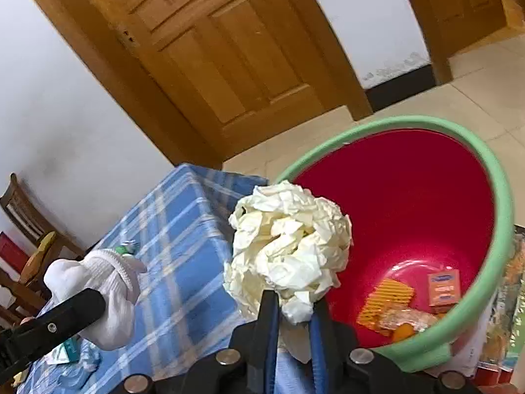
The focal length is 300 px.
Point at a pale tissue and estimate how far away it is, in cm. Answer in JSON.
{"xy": [293, 238], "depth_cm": 11.1}
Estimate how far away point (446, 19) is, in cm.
118.6
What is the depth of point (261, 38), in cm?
122.9
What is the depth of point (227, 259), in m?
0.263
